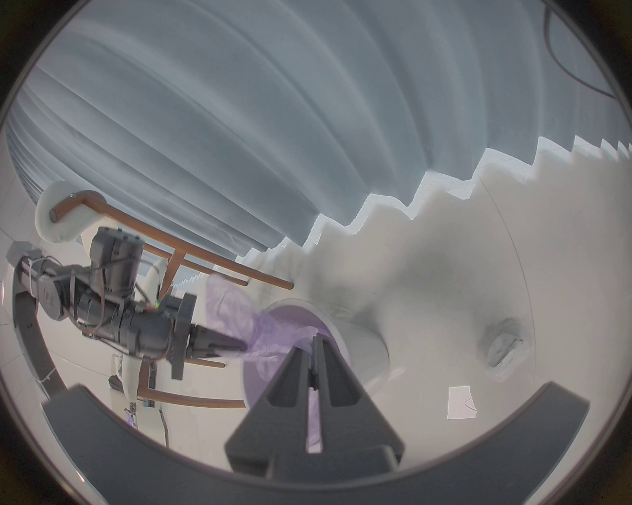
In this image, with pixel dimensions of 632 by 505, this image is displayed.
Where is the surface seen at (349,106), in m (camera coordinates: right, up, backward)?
(0.063, 0.271, -0.248)

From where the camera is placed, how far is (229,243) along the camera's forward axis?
77.7 cm

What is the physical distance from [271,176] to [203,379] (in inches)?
47.29

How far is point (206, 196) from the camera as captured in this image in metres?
0.489

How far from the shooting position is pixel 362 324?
40.2 centimetres

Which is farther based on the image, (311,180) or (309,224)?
(309,224)

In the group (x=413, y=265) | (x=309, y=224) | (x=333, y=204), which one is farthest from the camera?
(x=309, y=224)

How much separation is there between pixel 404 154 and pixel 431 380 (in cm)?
47.9

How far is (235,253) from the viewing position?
0.855 metres

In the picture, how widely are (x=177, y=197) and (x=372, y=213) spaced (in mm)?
654

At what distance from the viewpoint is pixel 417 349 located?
295mm

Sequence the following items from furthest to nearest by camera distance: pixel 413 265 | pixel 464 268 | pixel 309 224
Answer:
pixel 309 224 → pixel 413 265 → pixel 464 268

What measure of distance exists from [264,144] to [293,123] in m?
0.078

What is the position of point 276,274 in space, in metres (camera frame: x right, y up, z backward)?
(-0.162, -0.086, -0.697)

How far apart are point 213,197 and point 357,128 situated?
1.576ft

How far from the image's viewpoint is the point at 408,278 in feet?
1.211

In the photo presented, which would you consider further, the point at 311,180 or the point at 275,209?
the point at 275,209

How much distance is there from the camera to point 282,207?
531mm

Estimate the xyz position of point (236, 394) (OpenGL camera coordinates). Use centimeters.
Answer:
(-35.0, -62.0, -57.4)

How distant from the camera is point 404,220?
42.8cm

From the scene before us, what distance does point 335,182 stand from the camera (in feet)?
1.419

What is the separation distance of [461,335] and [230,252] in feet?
3.278
